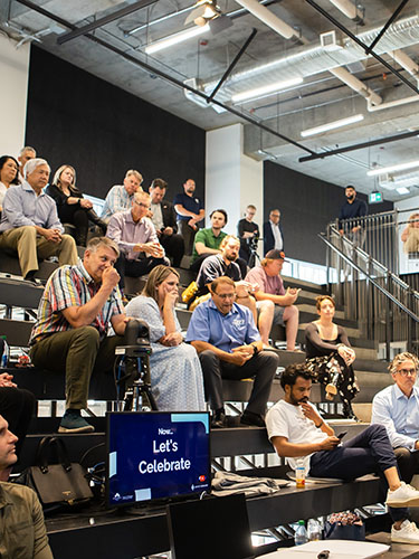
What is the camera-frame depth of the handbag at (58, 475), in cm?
295.5
